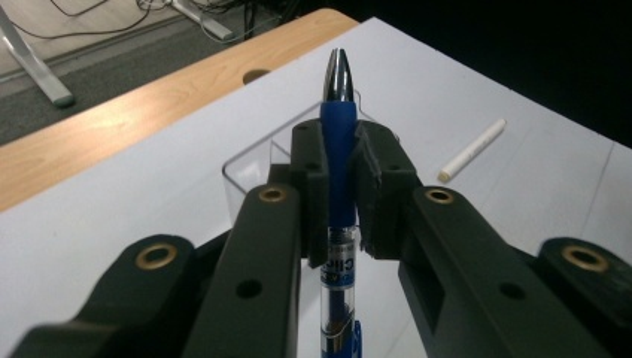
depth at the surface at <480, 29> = 60.2 centimeters
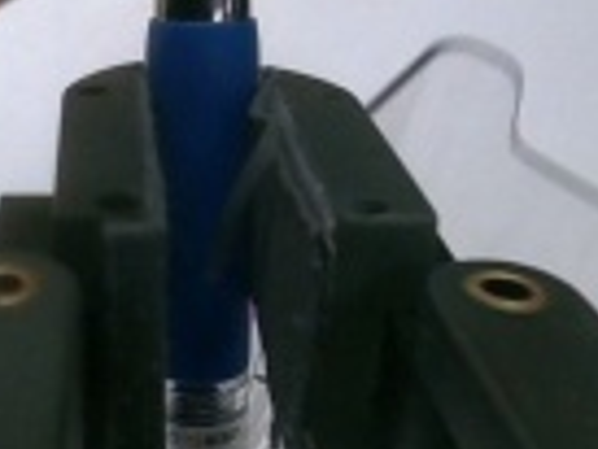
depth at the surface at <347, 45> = 31.8 centimeters
